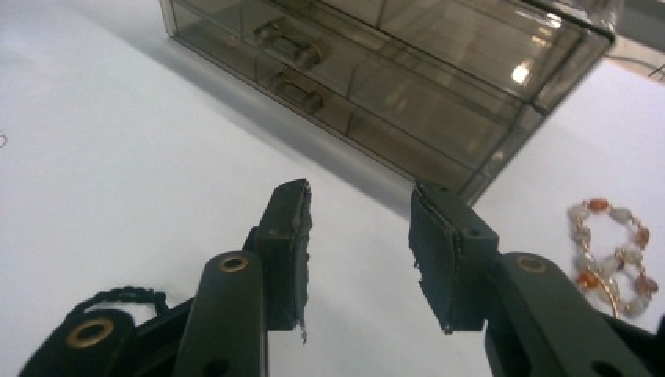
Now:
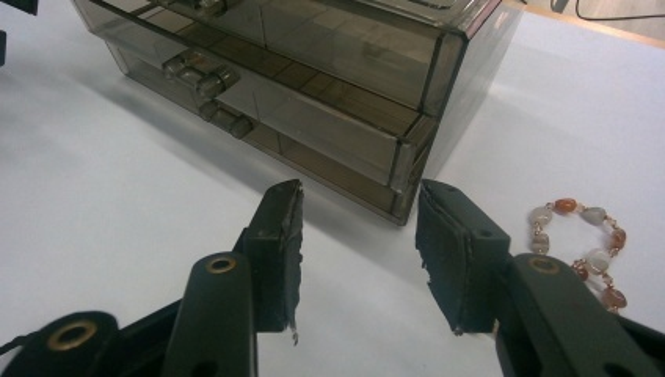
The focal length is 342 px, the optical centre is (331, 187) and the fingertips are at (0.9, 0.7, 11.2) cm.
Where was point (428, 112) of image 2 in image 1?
[538, 104]
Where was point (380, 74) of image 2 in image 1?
[498, 63]
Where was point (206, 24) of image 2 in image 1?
out of view
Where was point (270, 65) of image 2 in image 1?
[367, 42]
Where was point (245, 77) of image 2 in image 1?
[341, 52]
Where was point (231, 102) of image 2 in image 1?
[319, 76]
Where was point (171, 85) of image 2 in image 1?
[225, 53]
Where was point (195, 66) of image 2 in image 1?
[287, 36]
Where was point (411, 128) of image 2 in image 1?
[521, 115]
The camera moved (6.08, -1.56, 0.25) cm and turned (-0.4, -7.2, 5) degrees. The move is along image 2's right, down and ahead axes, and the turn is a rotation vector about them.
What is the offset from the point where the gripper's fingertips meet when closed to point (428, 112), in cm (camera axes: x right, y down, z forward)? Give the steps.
Match in image 1: (538, 104)
Lens distortion: small
Corrected for the turn = (538, 104) rotated by (0.4, 7.2, -5) degrees = (593, 73)
Disparity in x = 593 - 428 = 165 px
Pixels from centre = 593 - 331 = 262 px
Depth = (focal length · move right - pixels from centre · move ahead) / disparity = (342 · 6.08 - 262 · 0.25) / 165 = (2079.36 - 65.5) / 165 = 2013.86 / 165 = 12.2 cm
Right of the camera = (x - centre x) · depth / focal length = (428 - 331) · 12.2 / 342 = 3.5 cm
Down from the camera = (y - centre y) · depth / focal length = (112 - 187) · 12.2 / 342 = -2.7 cm
Offset = (right, down, depth) - fingertips = (3.5, -2.7, 12.2) - (0.9, 0.7, 11.2) = (2.6, -3.4, 1.0) cm
Between the fingers? no
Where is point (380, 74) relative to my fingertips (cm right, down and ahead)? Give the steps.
Match in image 1: (498, 63)
Lens distortion: small
Corrected for the turn = (498, 63) rotated by (0.4, 7.2, -5) degrees = (543, 34)
Disparity in x = 543 - 380 = 163 px
Pixels from centre = 543 - 331 = 212 px
Depth = (focal length · move right - pixels from centre · move ahead) / disparity = (342 · 6.08 - 212 · 0.25) / 163 = (2079.36 - 53) / 163 = 2026.36 / 163 = 12.4 cm
Right of the camera = (x - centre x) · depth / focal length = (380 - 331) · 12.4 / 342 = 1.8 cm
Down from the camera = (y - centre y) · depth / focal length = (74 - 187) · 12.4 / 342 = -4.1 cm
Offset = (right, down, depth) - fingertips = (1.8, -4.1, 12.4) - (0.9, 0.7, 11.2) = (0.9, -4.8, 1.2) cm
Between the fingers? no
